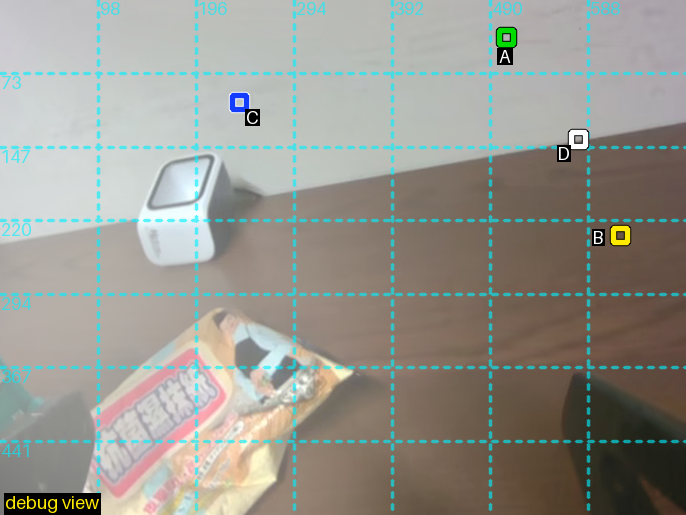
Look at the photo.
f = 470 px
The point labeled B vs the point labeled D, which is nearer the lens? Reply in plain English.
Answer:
The point labeled B is nearer the lens.
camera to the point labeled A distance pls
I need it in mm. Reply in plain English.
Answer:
It's roughly 507 mm from the lens.
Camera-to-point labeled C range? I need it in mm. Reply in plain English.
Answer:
About 563 mm.
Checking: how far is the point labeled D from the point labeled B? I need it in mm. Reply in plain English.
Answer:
That's roughly 212 mm.
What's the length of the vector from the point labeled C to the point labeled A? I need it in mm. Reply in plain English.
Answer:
That's roughly 313 mm.
